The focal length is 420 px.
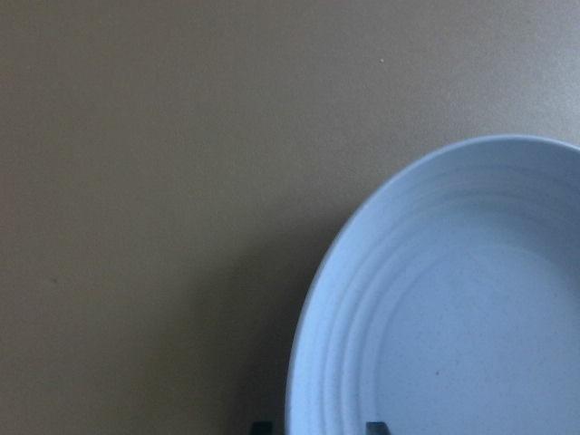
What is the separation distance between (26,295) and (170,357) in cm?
5.7

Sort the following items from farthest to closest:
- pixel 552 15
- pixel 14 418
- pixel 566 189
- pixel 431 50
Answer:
pixel 552 15, pixel 431 50, pixel 566 189, pixel 14 418

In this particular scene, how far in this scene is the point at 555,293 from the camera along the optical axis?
204 millimetres

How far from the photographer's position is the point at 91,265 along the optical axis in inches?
6.37

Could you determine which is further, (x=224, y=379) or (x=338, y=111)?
(x=338, y=111)

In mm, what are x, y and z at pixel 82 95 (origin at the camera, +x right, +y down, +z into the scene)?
(-85, -51, 172)

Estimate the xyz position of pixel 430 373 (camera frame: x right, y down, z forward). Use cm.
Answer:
(6.1, 6.7, 18.3)

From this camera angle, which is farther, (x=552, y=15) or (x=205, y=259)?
(x=552, y=15)

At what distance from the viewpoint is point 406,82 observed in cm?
21.1

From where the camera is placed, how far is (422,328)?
18.6cm

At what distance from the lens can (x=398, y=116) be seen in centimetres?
20.6

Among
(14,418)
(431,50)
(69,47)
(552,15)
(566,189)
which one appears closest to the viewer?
(14,418)

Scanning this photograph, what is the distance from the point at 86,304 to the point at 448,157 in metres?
0.156

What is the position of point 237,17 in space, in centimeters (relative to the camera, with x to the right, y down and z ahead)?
(-2.4, -9.4, 19.5)

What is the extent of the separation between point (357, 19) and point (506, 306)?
0.157m

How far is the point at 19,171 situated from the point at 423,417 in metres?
0.191

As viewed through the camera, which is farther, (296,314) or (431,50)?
(431,50)

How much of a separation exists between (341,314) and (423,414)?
0.191ft

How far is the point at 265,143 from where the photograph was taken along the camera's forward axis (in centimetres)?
18.7

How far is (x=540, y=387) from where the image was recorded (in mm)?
194

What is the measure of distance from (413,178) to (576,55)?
154 mm

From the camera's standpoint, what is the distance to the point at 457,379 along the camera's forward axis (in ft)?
0.608

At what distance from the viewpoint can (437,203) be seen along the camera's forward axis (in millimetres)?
188
